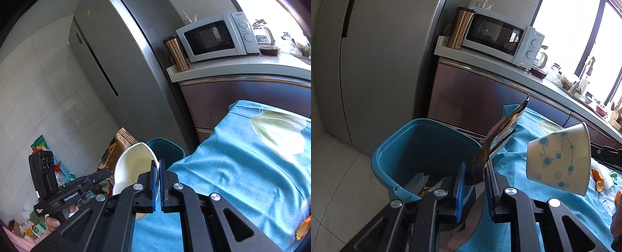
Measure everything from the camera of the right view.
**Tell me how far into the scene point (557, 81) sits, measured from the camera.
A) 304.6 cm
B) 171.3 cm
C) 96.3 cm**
C)

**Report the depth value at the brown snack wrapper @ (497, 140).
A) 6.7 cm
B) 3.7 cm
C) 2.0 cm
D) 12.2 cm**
D)

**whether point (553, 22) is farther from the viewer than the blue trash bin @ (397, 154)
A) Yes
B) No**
A)

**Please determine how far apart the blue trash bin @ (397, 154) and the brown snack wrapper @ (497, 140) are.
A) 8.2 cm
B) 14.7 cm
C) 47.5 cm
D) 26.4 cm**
D)

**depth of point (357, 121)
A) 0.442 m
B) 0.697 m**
B)

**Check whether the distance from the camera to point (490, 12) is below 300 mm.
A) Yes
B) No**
B)

